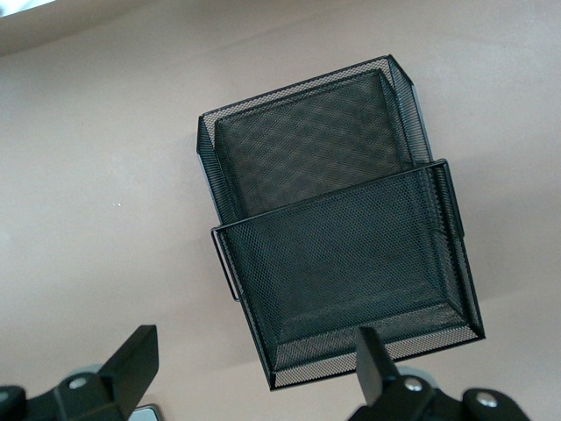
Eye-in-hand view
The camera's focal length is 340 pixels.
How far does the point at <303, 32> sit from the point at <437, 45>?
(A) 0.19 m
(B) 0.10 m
A
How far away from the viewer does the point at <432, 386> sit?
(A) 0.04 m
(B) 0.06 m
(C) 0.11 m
C
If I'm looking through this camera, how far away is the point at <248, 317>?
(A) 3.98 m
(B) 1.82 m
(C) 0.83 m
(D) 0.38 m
D
